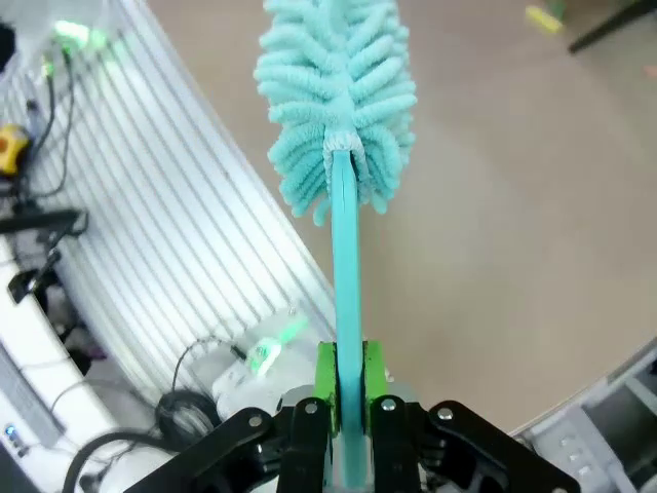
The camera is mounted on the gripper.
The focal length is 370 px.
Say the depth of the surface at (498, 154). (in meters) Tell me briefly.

Roughly 0.346 m.

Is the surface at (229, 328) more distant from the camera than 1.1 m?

No

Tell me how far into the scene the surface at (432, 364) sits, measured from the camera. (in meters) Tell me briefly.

The surface at (432, 364) sits about 0.413 m away.

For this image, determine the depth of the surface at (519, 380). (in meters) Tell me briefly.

Estimated at 0.392 m.

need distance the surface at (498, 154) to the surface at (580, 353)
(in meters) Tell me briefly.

0.259 m

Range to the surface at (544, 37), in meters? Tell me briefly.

I'd say 0.302 m.

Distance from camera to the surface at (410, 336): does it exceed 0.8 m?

No

